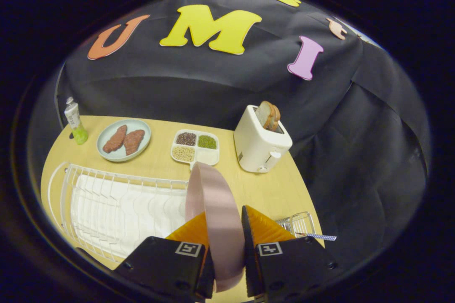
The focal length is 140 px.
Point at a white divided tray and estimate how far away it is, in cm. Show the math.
Location: (195, 147)
Edge pixels: (172, 145), (219, 154)
Span in the image = √((219 − 172)² + (154 − 145)²) = 48 px
Physical span ≈ 17.3 cm
Distance from the camera = focal length × physical span / span in the image = 140 × 17.3 / 48 = 50.5 cm
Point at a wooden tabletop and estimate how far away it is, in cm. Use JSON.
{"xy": [262, 189], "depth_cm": 44.0}
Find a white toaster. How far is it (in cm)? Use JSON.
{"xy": [260, 143], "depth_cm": 37.6}
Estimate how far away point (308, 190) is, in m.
0.902
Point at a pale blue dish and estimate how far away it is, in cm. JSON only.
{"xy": [122, 152], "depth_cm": 34.8}
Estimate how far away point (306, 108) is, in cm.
67.9
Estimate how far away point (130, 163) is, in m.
0.341
